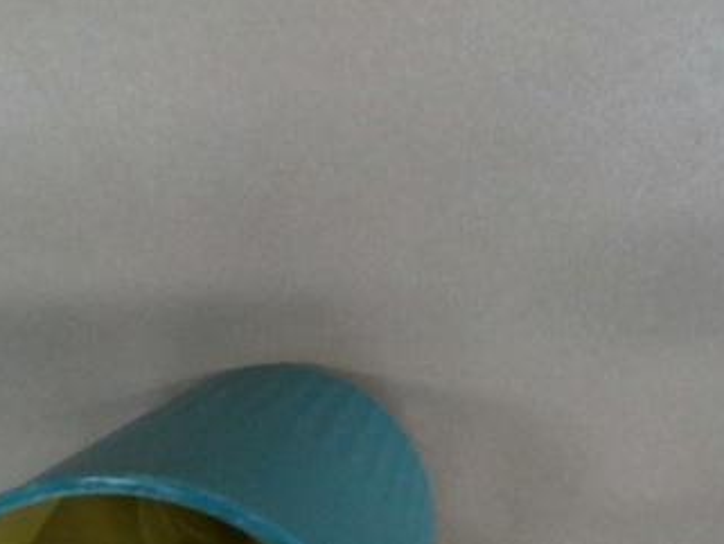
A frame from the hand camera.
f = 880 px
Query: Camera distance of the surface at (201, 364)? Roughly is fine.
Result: 0.22 m
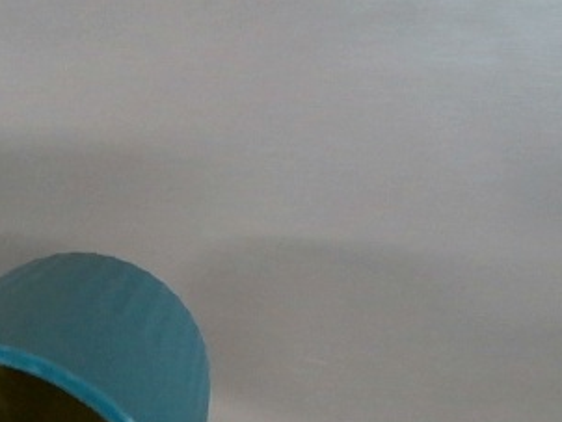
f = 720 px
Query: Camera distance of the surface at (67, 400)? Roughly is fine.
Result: 0.22 m
